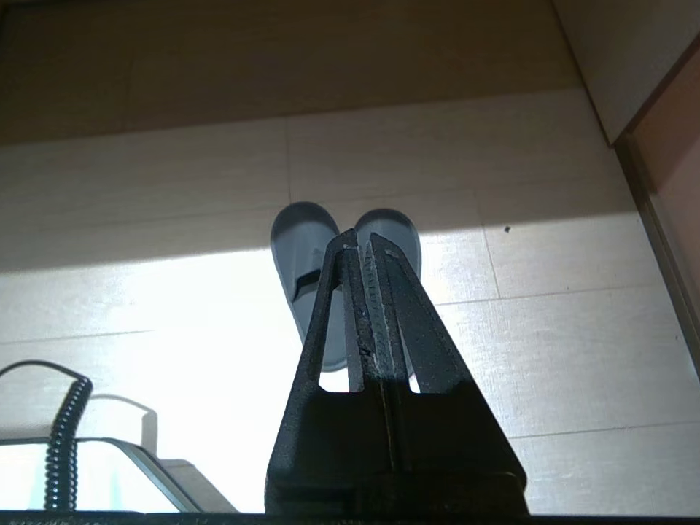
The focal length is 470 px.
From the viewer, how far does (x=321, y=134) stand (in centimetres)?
84.0

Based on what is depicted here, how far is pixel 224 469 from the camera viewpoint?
622 mm

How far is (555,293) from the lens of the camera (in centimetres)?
71.5

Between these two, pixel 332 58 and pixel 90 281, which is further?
pixel 332 58

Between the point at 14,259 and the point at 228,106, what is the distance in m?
0.453

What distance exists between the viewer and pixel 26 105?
2.886ft

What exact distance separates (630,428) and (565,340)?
135 millimetres

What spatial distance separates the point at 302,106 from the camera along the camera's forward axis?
86.5 cm

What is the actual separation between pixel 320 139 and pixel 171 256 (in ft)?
1.070

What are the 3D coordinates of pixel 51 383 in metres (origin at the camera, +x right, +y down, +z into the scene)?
(-0.441, 0.178, 0.668)

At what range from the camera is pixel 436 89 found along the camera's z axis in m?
0.875

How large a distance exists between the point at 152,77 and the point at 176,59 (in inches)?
2.38

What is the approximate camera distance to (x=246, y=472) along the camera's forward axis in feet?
2.036

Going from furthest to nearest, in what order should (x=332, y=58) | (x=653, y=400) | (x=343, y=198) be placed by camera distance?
(x=332, y=58), (x=343, y=198), (x=653, y=400)

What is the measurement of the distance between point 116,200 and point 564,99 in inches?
31.86

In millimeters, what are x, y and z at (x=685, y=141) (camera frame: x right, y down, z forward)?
(463, -168, 670)

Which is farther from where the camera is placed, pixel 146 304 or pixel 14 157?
pixel 14 157

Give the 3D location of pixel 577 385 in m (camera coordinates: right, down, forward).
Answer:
(0.312, 0.169, 0.661)

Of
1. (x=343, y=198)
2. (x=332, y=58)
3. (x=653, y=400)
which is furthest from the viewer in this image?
(x=332, y=58)

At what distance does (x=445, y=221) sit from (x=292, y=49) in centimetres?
46.6

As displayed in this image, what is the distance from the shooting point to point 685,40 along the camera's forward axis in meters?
0.635

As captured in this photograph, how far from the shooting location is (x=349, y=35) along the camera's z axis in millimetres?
933
